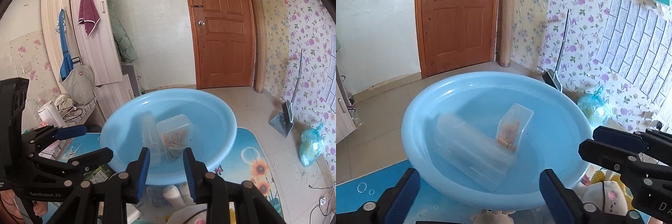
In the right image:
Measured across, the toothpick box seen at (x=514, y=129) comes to 1.2 inches.
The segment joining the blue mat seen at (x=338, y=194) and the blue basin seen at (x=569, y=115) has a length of 15.9 inches.
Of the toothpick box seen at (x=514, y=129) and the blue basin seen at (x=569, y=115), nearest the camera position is the toothpick box.
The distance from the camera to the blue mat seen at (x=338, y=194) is 8.2 inches.
